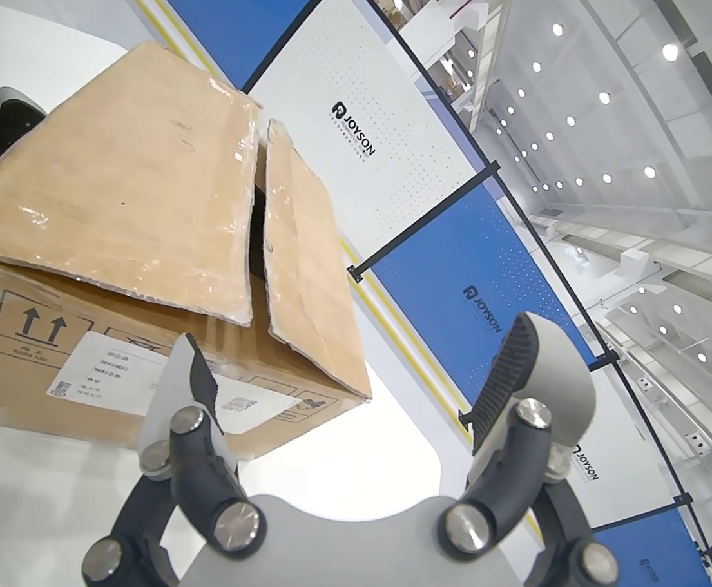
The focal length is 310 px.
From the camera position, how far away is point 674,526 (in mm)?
2040

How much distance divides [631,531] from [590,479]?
0.575 meters

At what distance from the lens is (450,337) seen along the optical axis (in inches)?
90.64

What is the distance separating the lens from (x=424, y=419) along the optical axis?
198.1cm

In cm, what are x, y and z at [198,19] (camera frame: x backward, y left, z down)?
(-210.9, 109.5, -188.6)

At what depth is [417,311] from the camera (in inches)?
92.28

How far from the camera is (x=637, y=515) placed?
2.145m

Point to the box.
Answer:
[128,220]

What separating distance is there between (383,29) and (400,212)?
112.9cm

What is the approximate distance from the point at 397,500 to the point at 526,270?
192.4 cm

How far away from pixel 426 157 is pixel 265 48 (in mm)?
1318

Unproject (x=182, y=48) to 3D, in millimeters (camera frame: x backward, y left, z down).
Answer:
(-2061, 1167, -1631)

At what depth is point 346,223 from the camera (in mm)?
2357

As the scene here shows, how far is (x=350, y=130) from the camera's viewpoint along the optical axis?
2.134 m

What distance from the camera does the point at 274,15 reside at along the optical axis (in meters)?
1.995
